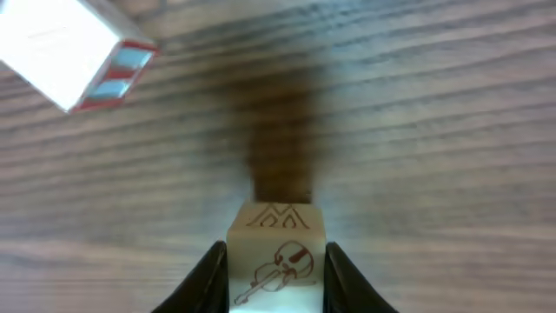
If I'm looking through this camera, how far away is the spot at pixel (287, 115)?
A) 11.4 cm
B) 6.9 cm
A
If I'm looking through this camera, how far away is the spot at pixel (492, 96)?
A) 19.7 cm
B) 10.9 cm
B
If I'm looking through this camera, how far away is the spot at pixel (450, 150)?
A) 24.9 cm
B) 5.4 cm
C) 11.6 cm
C
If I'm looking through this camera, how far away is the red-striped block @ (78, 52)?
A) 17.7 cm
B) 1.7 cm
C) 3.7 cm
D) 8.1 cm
D
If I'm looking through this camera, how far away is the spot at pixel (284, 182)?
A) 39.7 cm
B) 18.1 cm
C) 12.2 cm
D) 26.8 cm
C
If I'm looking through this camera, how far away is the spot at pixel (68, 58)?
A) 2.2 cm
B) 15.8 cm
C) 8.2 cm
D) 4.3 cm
C
